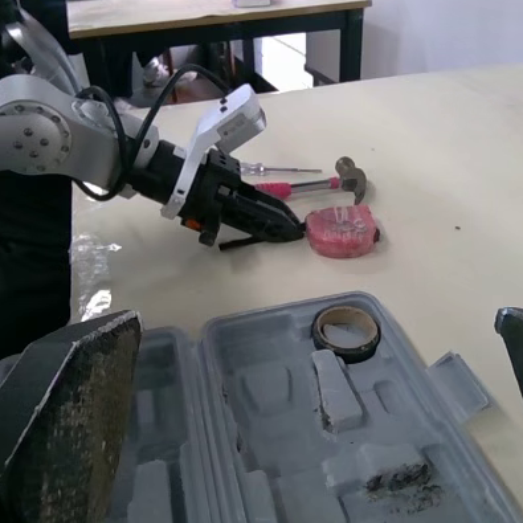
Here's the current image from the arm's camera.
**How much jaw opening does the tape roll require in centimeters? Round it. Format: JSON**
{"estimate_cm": 4}

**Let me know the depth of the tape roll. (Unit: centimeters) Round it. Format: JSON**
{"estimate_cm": 33}

